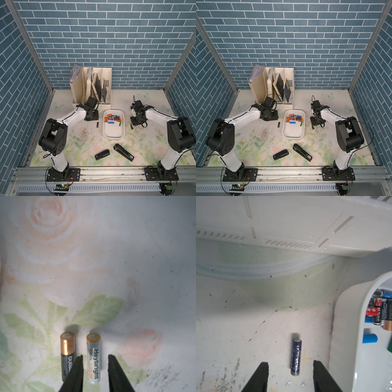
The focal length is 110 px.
(1) I want to know how far the black-and-gold battery at (67, 349) is from the camera.
Solution: 10.3 centimeters
(2) How far apart are the spot at pixel (62, 346) and the black-and-gold battery at (67, 349) in real space, point to point?
Solution: 0.5 centimeters
(3) What is the distance between the camera and the spot at pixel (51, 362)?
Solution: 11.9 centimeters
(4) I'd like the distance from the camera to the spot at pixel (53, 281).
Solution: 10.2 centimeters
(5) Distance from camera: which is greater, the spot at pixel (132, 211) or the spot at pixel (104, 367)?
Solution: the spot at pixel (104, 367)
(6) If you stretched a string from the spot at pixel (98, 373) straight to the spot at pixel (132, 211), how long would it be?
Solution: 14.6 centimeters
(7) Looking at this photo, what's the depth of the spot at pixel (62, 346)?
Solution: 10.3 centimeters
